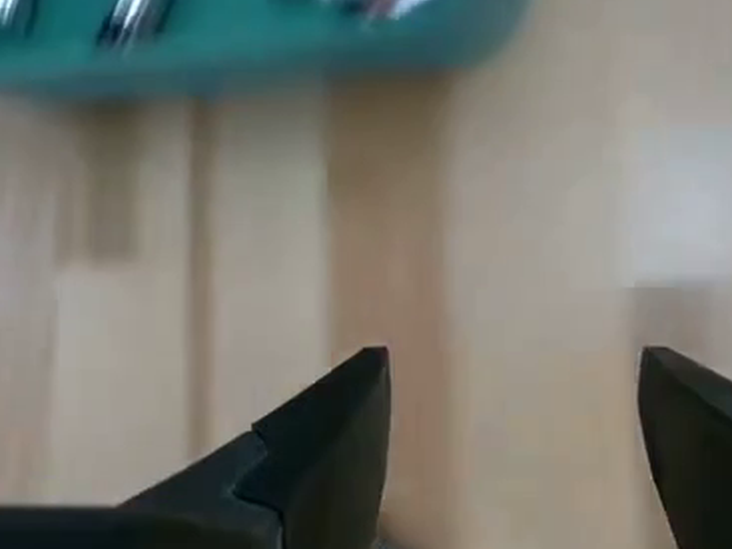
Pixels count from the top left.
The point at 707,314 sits 0.173 meters from the camera.
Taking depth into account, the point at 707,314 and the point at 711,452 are 0.112 meters apart.
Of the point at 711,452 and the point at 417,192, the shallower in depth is the point at 711,452.
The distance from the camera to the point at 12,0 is 0.213 meters.
